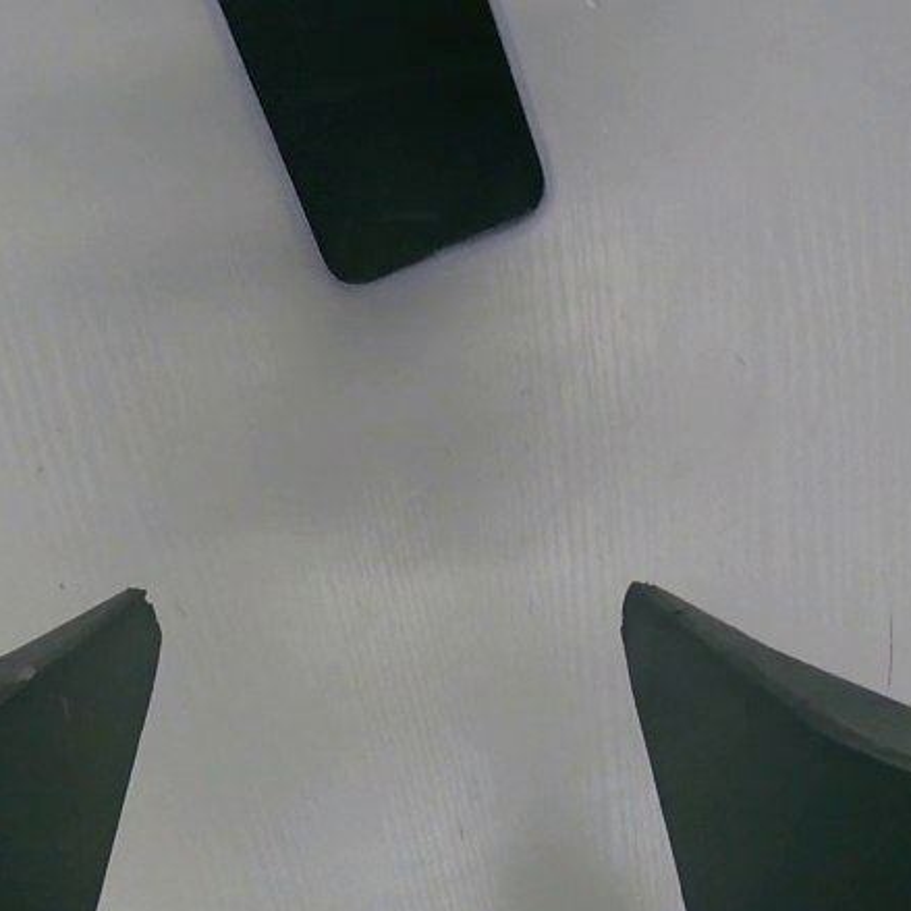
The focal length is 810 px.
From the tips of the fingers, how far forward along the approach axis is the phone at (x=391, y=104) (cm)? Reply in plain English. Measured along the approach axis, the fingertips are short of the phone at (x=391, y=104) by 15.1 cm.
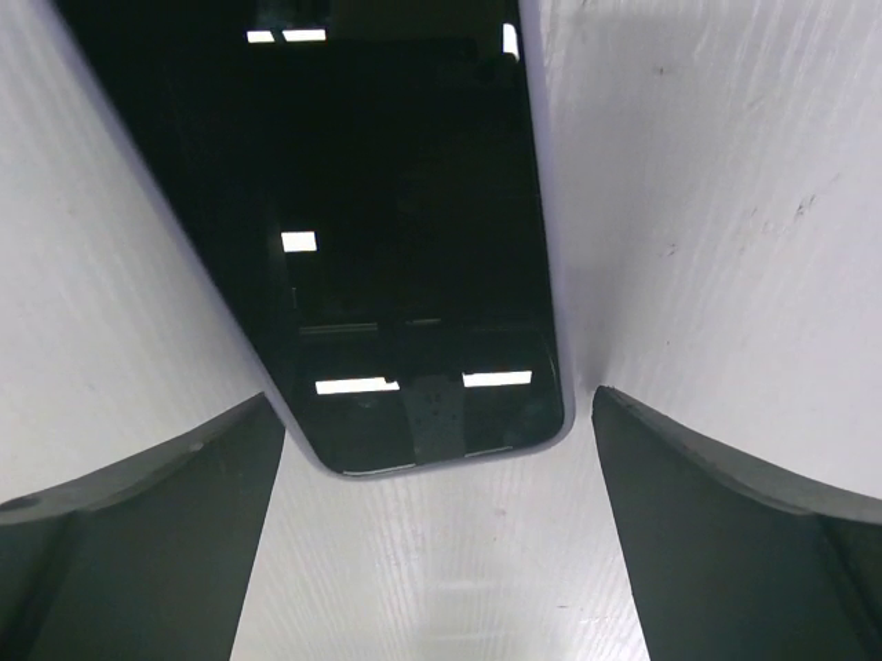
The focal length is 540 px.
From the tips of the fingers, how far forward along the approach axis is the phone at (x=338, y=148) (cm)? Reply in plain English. Measured along the approach axis, the fingertips are short of the phone at (x=338, y=148) by 0.8 cm.
